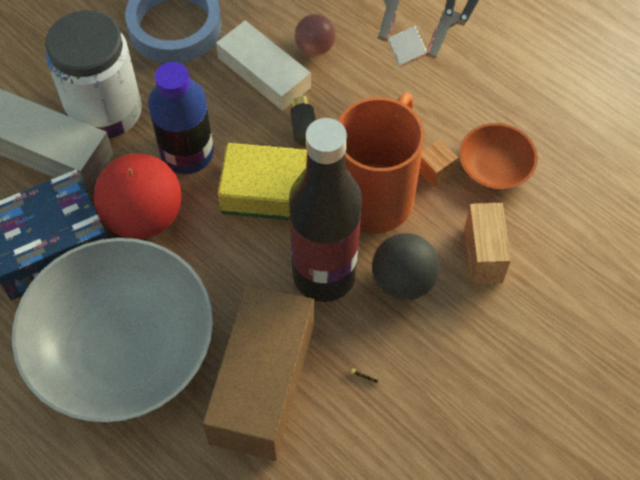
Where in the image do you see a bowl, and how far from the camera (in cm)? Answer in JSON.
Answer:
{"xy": [498, 155], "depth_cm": 104.3}

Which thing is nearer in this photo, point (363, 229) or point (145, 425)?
point (145, 425)

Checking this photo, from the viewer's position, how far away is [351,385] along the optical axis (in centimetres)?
93.3

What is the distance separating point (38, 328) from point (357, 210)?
1.006 feet

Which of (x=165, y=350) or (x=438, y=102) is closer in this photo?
(x=165, y=350)

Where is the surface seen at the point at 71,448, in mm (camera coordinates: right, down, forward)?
(-214, 179, 905)

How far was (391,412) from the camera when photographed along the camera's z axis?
92.1 centimetres

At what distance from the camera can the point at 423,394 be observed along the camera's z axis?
3.049 feet

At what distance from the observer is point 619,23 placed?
112.7 cm

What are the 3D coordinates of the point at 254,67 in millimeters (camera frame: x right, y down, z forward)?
(-66, -175, 1067)

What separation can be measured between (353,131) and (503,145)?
0.169 metres

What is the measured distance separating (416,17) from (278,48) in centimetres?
16.1

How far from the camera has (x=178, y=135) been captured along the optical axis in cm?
97.6

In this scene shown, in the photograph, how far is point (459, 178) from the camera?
40.74 inches

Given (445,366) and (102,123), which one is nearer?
(445,366)

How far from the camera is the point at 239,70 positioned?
108.5 cm

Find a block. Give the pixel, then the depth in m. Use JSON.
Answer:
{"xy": [263, 65], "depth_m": 1.068}

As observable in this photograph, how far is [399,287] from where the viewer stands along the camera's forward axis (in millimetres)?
930

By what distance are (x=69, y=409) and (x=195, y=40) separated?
410mm
